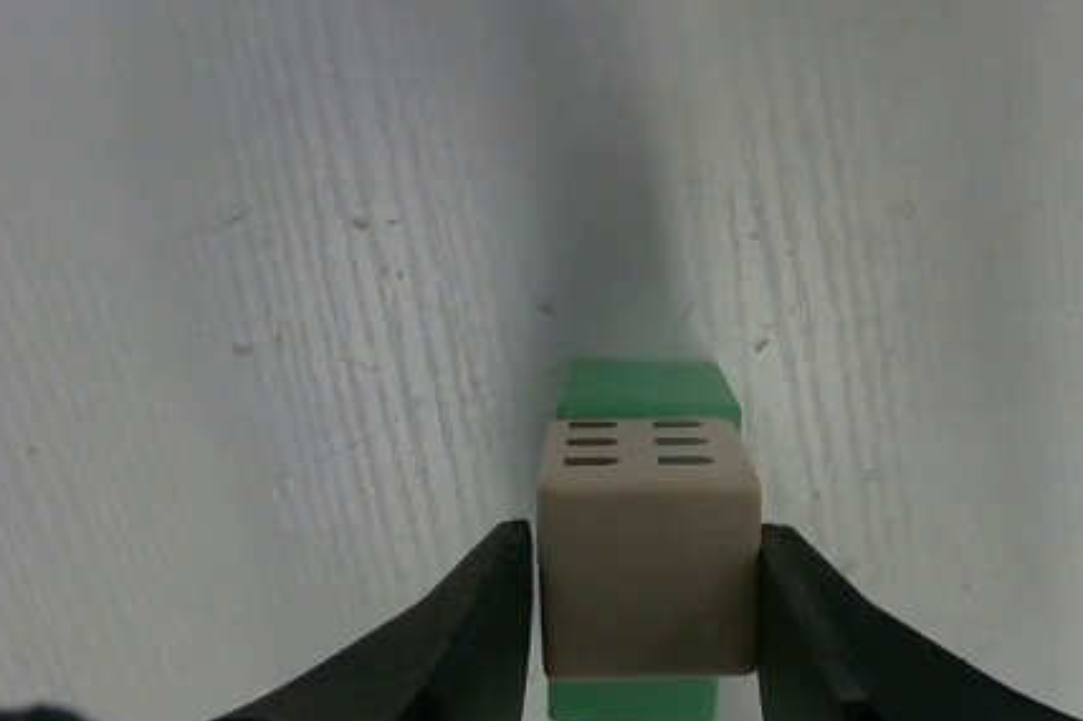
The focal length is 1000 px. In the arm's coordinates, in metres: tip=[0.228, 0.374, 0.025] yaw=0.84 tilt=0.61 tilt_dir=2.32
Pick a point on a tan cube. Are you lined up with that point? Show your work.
Tan cube: pixel (646, 502)
Spot straight below the gripper: (648, 517)
Error right in the image ≈ -0.001 m
Error up in the image ≈ 0.009 m
Image right, in the arm's axes = (cos(yaw), sin(yaw)) = (cos(0.84), sin(0.84)) = (0.667, 0.745)
Image up, in the arm's axes = (-sin(yaw), cos(yaw)) = (-0.745, 0.667)
Move = error right · image right + error up · image up = -0.001 · (0.667, 0.745) + 0.009 · (-0.745, 0.667) = (-0.007, 0.005) m
Goal = tip + move = (0.228, 0.374) + (-0.007, 0.005) = (0.221, 0.379) m
Length of the move = √((-0.007)² + 0.005²) = 0.009 m
Lined up (within 0.02 m)? 0.009 < 0.02, so yes
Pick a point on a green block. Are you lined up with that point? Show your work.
Green block: pixel (600, 388)
Spot straight below the gripper: (648, 517)
Error right in the image ≈ -0.006 m
Error up in the image ≈ 0.012 m
Image right, in the arm's axes = (cos(yaw), sin(yaw)) = (cos(0.84), sin(0.84)) = (0.667, 0.745)
Image up, in the arm's axes = (-sin(yaw), cos(yaw)) = (-0.745, 0.667)
Move = error right · image right + error up · image up = -0.006 · (0.667, 0.745) + 0.012 · (-0.745, 0.667) = (-0.013, 0.004) m
Goal = tip + move = (0.228, 0.374) + (-0.013, 0.004) = (0.215, 0.378) m
Length of the move = √((-0.013)² + 0.004²) = 0.014 m
Lined up (within 0.02 m)? 0.014 < 0.02, so yes
